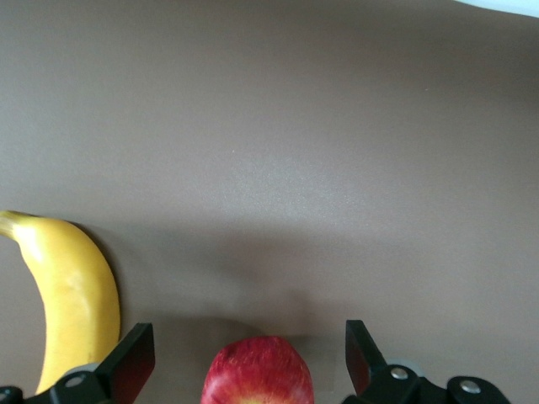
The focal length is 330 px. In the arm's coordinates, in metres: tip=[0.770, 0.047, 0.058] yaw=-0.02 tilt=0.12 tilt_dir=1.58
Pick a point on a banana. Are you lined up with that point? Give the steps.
Banana: pixel (74, 295)
Where the gripper would land: (258, 296)
Offset right in the picture ≈ -0.115 m
Offset up in the picture ≈ 0.009 m
Picture right, in the arm's axes = (cos(yaw), sin(yaw)) = (cos(-0.02), sin(-0.02)) = (1.000, -0.020)
Picture up, in the arm's axes = (-sin(yaw), cos(yaw)) = (0.020, 1.000)
Move = offset right × picture right + offset up × picture up = -0.115 × (1.000, -0.020) + 0.009 × (0.020, 1.000) = (-0.115, 0.011) m
New position = tip + move = (0.770, 0.047) + (-0.115, 0.011) = (0.655, 0.058) m
Distance to move = √((-0.115)² + 0.011²) = 0.116 m
Lined up (within 0.02 m)? 0.116 ≥ 0.02, so no
